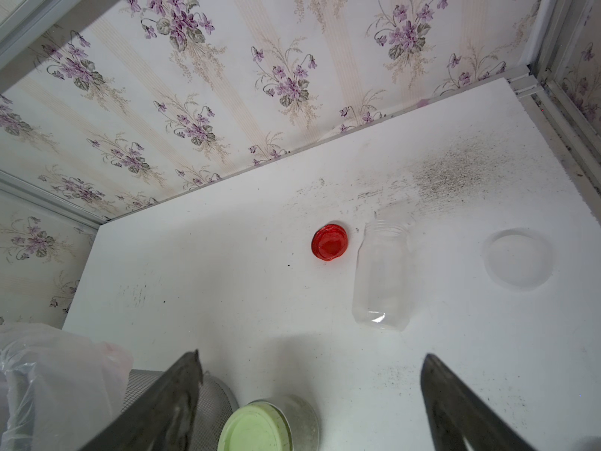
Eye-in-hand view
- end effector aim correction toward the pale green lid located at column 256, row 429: Left by 5.6cm, down by 21.5cm.
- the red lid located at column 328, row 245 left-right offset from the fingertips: Right by 3.4cm.
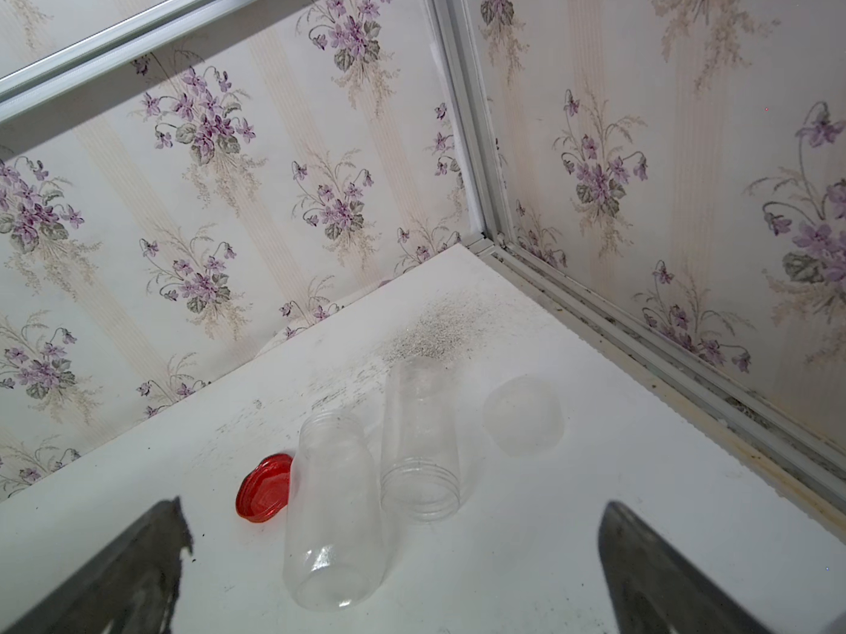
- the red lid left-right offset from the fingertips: Left by 12.9cm.
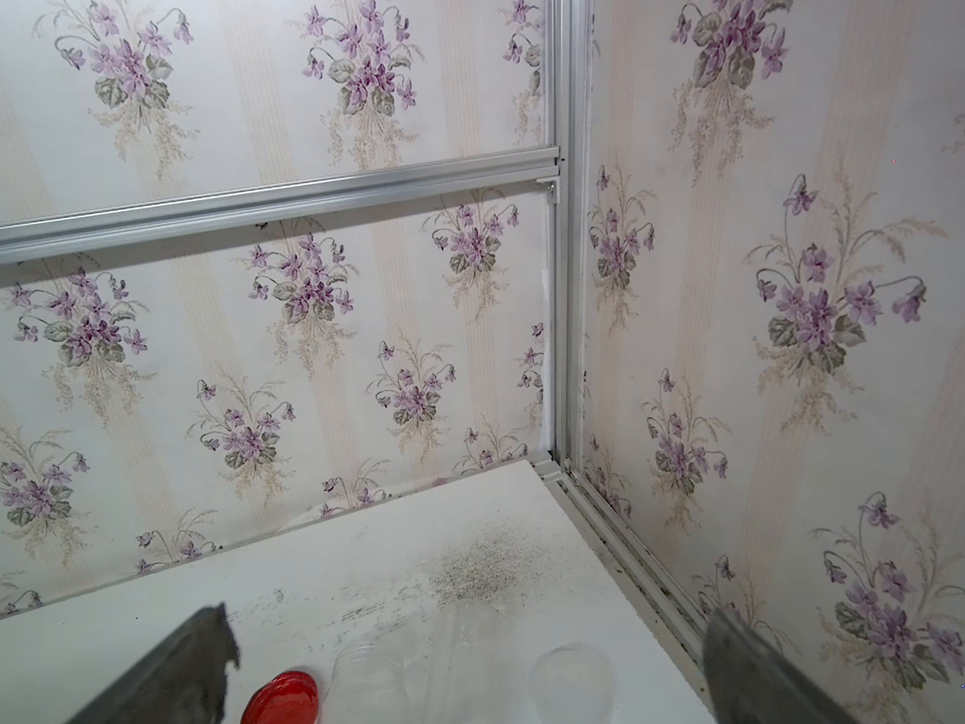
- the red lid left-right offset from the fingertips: Left by 16.4cm.
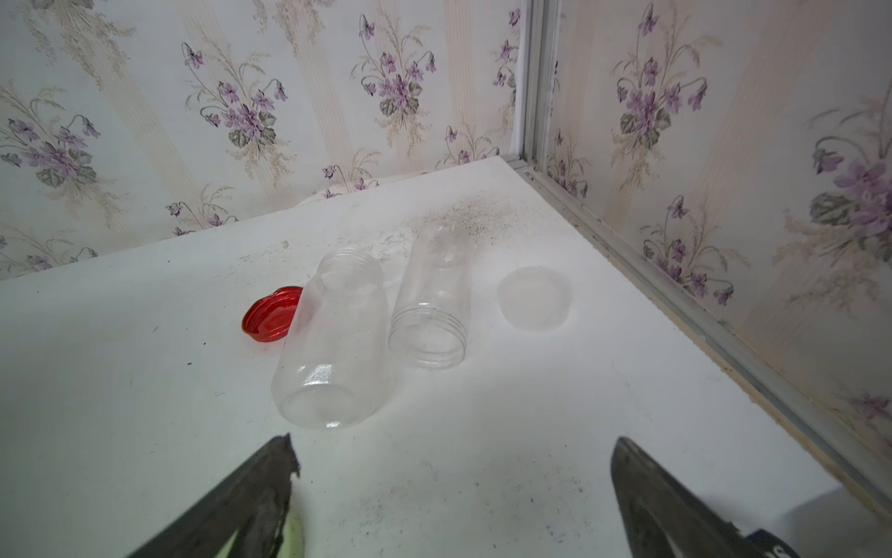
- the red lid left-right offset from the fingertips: Left by 18.8cm.
